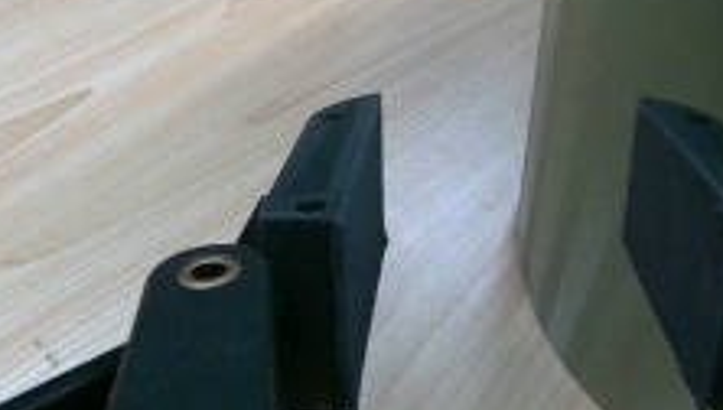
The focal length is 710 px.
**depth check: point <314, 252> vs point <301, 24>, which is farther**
Probably point <301, 24>.

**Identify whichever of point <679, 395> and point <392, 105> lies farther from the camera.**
Point <392, 105>.

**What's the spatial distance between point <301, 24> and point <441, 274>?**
~13.3 cm

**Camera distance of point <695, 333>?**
Somewhere near 8.3 cm.

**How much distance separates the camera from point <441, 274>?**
It's about 23.1 cm away.

